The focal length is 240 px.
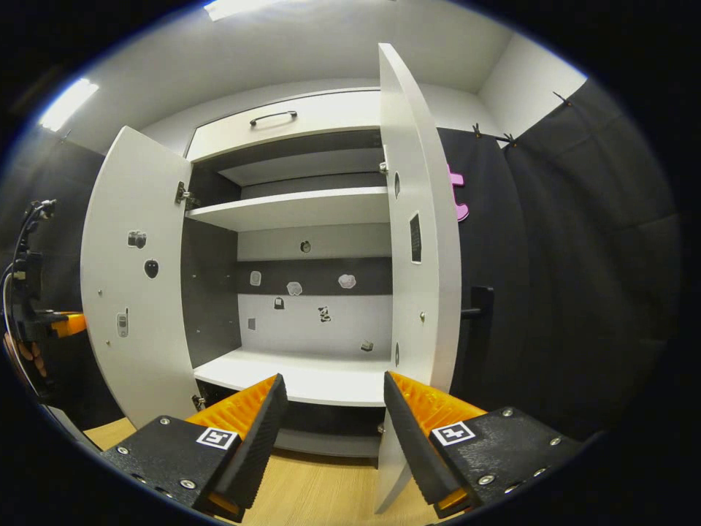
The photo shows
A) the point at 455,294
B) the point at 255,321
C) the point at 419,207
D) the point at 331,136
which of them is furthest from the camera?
the point at 255,321

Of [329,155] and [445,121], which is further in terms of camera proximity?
[445,121]

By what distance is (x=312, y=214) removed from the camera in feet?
1.83

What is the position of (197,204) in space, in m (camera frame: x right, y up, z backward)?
(-0.412, 0.184, -0.518)

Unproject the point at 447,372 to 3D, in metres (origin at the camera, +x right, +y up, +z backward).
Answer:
(0.067, -0.082, -0.131)

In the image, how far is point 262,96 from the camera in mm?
1220

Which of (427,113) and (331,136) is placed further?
(331,136)

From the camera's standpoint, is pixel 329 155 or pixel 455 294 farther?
pixel 329 155

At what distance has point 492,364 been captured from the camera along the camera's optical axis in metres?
0.76

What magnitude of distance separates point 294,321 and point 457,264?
0.67m

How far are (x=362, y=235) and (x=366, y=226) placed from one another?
1.35 inches

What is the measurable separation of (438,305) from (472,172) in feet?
3.39

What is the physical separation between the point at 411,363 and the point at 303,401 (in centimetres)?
35.7

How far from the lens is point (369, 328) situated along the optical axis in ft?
2.26

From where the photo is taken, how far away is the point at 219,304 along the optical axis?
62.7cm

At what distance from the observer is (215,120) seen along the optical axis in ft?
1.58

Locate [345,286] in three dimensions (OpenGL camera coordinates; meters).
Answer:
(-0.016, -0.080, -0.708)

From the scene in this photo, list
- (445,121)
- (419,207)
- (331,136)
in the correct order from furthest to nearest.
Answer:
1. (445,121)
2. (331,136)
3. (419,207)

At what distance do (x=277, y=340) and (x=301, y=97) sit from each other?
844 mm

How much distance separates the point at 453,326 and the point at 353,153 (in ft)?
1.77

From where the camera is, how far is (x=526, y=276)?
0.78m

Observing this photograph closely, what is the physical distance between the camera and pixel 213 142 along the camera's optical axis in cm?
46.6

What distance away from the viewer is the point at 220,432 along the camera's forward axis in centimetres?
5.9
